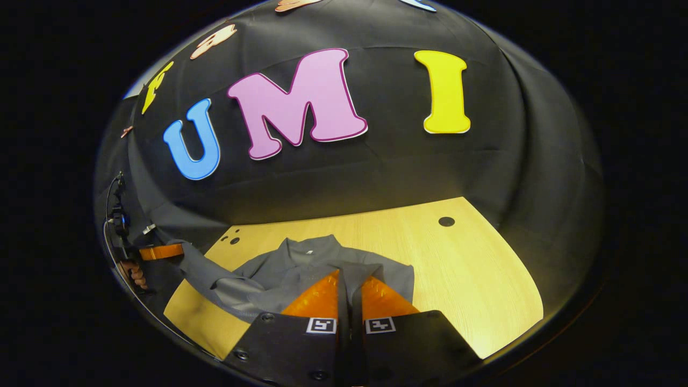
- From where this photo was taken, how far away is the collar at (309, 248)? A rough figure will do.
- Approx. 51 centimetres.
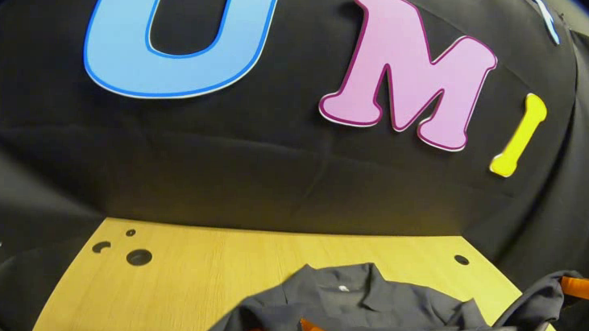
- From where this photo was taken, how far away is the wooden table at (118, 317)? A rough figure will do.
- Approx. 27 centimetres.
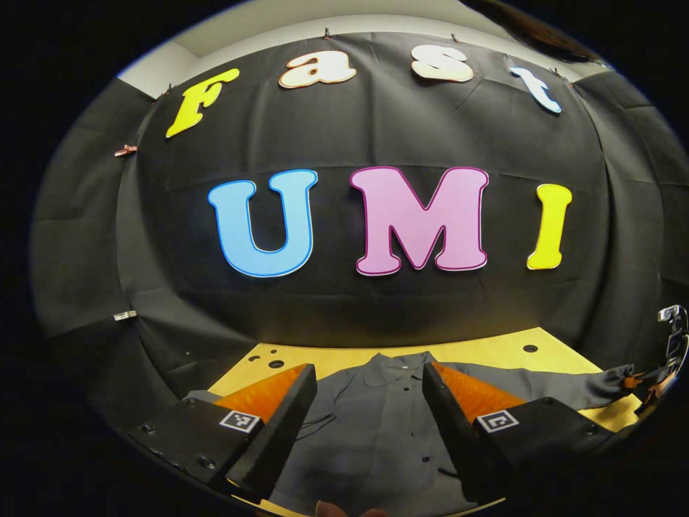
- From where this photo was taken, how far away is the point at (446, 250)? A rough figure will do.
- Approx. 56 centimetres.
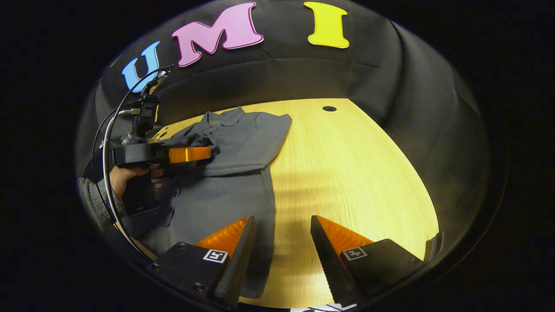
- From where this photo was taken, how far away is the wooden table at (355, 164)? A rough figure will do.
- Approx. 25 centimetres.
